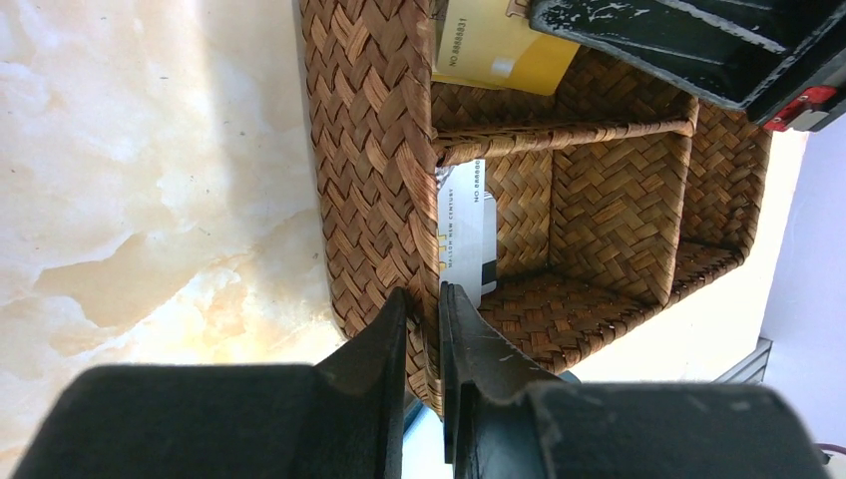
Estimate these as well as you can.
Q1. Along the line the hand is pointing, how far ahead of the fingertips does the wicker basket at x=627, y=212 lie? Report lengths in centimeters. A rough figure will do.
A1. 8 cm

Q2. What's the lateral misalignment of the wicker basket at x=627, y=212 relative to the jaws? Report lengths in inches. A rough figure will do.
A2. 4 in to the right

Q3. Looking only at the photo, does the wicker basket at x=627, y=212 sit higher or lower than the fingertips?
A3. higher

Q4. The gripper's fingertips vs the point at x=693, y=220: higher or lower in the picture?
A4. lower

